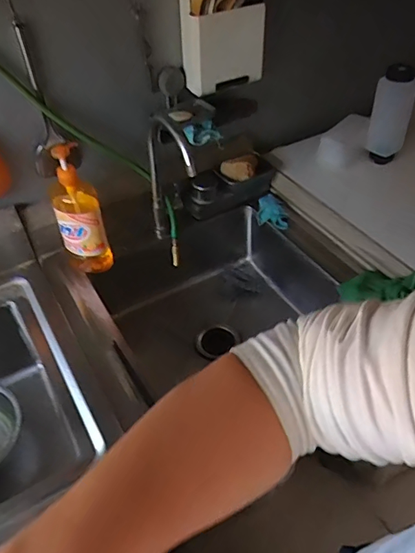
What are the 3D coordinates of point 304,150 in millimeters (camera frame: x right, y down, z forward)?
(246, -318, 1176)

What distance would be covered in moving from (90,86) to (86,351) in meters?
0.535

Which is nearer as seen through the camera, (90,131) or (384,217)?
(90,131)

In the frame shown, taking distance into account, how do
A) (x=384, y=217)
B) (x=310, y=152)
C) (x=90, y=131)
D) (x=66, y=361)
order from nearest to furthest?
(x=66, y=361) < (x=90, y=131) < (x=310, y=152) < (x=384, y=217)

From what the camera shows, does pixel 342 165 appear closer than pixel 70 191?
No

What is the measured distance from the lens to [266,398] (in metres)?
0.288

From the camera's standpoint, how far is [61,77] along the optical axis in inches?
36.71

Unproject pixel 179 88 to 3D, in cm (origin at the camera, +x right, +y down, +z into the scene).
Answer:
(-6.1, -40.9, 101.3)

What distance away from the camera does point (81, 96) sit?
3.160 feet

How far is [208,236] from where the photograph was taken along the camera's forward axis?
1210 mm

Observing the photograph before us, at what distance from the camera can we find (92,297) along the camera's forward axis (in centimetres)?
99.3

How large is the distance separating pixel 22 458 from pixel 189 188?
71.2 cm

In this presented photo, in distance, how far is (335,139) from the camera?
1.149 m

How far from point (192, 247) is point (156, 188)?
201 millimetres

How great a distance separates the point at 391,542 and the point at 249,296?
774 mm

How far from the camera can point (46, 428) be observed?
1059 millimetres

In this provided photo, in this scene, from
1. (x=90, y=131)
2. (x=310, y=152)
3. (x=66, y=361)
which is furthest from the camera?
(x=310, y=152)

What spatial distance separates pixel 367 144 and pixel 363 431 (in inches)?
42.27

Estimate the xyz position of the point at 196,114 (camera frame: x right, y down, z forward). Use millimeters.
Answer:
(-23, -355, 1020)

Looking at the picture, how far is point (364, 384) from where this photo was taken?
25.7 centimetres

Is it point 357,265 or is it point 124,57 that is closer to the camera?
point 124,57

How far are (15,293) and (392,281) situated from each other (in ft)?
2.604

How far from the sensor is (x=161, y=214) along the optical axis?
1098 mm
